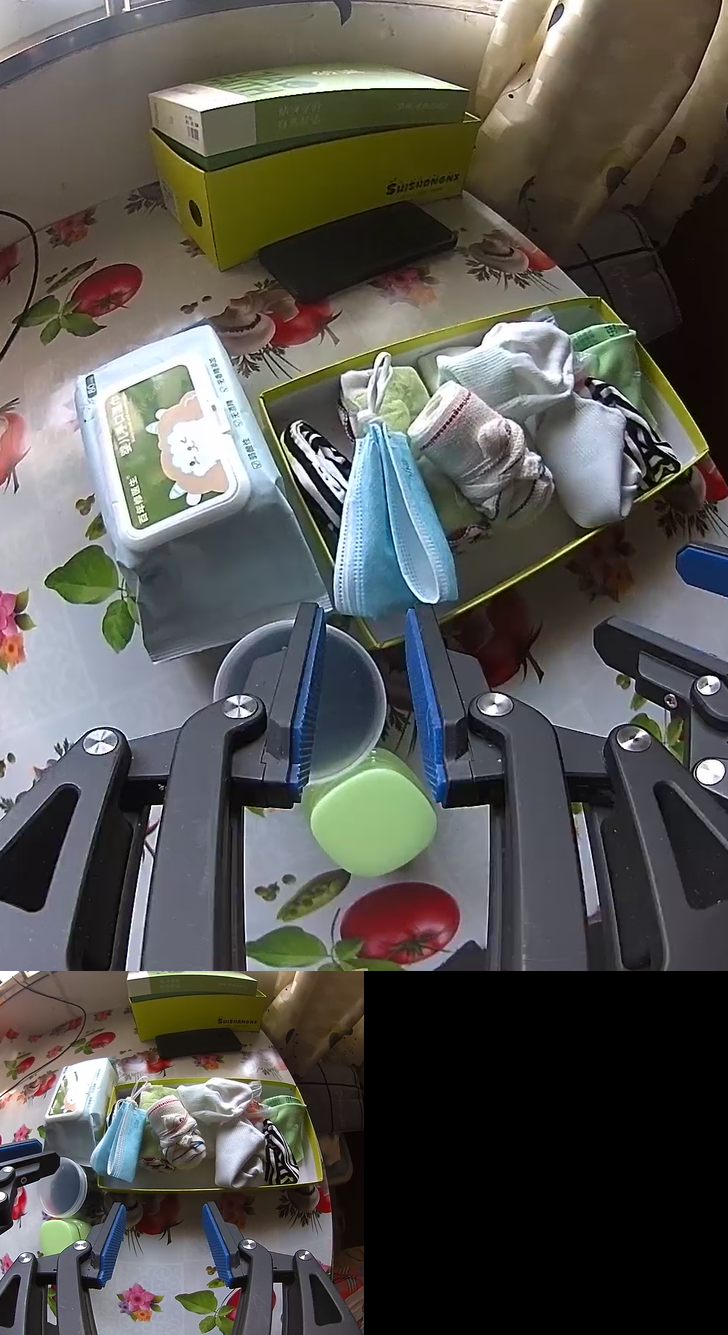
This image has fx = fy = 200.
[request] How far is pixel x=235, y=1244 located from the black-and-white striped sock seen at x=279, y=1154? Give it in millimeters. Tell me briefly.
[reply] Somewhere around 172 mm.
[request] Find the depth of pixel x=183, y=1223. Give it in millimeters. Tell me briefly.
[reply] It's about 226 mm away.
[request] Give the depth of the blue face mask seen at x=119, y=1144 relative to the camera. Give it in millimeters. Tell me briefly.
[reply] That's 192 mm.
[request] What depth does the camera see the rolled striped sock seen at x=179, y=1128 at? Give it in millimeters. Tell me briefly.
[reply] It's 198 mm away.
